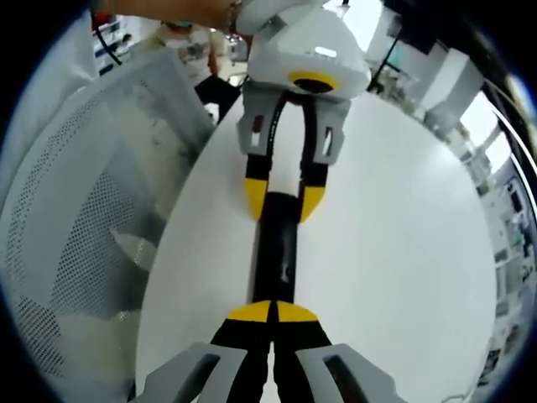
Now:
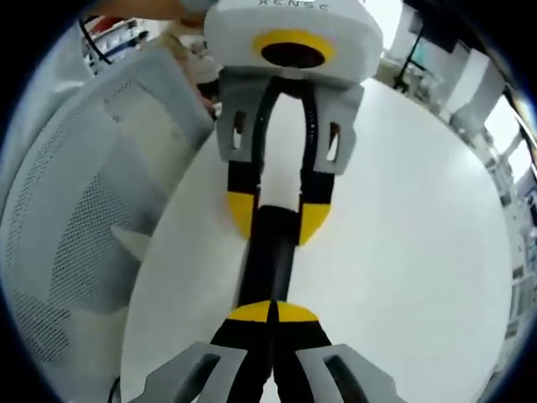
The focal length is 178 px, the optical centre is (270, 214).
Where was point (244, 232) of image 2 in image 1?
[256, 212]
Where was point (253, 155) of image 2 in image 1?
[268, 150]
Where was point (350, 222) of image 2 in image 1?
[340, 205]
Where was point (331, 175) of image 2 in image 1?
[326, 165]
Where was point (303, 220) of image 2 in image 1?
[304, 200]
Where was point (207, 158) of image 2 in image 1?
[214, 153]
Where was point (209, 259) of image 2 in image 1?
[225, 239]
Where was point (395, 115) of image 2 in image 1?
[373, 117]
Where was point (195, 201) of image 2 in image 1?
[208, 190]
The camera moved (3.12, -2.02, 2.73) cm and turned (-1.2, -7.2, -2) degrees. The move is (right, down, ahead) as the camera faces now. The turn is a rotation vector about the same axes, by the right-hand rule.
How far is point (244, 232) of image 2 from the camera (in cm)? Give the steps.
In image 1: (256, 212)
Lens distortion: small
Without the rotation = (256, 212) rotated by (1.2, 7.2, 2) degrees = (279, 208)
Parallax in x = 279 - 244 = 35 px
Pixels from centre = 279 - 270 = 9 px
Depth = (focal length * move right - pixels from centre * move ahead) / parallax = (178 * 3.12 - 9 * 2.73) / 35 = (555.36 - 24.57) / 35 = 530.79 / 35 = 15.2 cm
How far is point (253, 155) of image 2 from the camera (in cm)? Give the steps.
In image 1: (268, 150)
Lens distortion: small
Without the rotation = (268, 150) rotated by (1.2, 7.2, 2) degrees = (293, 146)
Parallax in x = 293 - 253 = 40 px
Pixels from centre = 293 - 270 = 23 px
Depth = (focal length * move right - pixels from centre * move ahead) / parallax = (178 * 3.12 - 23 * 2.73) / 40 = (555.36 - 62.79) / 40 = 492.57 / 40 = 12.3 cm
